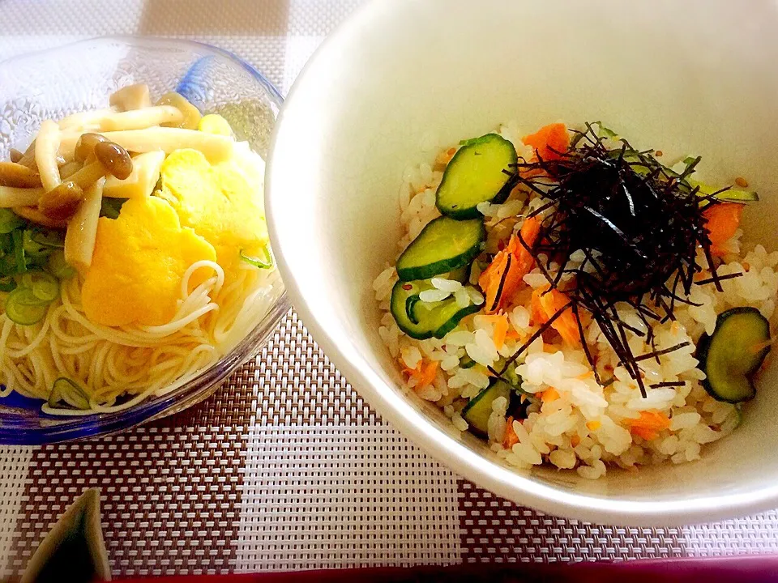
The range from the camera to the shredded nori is 0.228 meters.
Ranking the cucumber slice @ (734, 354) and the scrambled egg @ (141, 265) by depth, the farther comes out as the scrambled egg.
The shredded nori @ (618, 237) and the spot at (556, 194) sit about 0.021 meters from each other.
